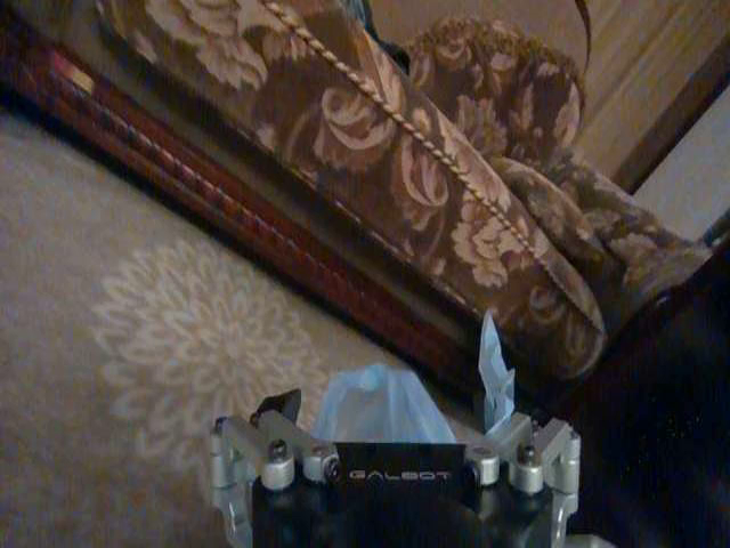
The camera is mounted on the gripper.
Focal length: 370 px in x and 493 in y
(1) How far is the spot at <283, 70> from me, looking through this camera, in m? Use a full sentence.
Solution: The z-distance from the camera to the spot at <283, 70> is 0.583 m.
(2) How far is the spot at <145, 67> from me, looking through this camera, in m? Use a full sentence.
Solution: The z-distance from the camera to the spot at <145, 67> is 0.615 m.
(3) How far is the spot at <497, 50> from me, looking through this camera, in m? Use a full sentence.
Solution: The z-distance from the camera to the spot at <497, 50> is 1.329 m.
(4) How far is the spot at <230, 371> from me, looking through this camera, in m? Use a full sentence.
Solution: The z-distance from the camera to the spot at <230, 371> is 0.671 m.
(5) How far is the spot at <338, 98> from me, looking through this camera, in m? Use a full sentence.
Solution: The z-distance from the camera to the spot at <338, 98> is 0.622 m.
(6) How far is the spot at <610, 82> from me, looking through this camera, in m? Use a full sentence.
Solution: The z-distance from the camera to the spot at <610, 82> is 2.382 m.
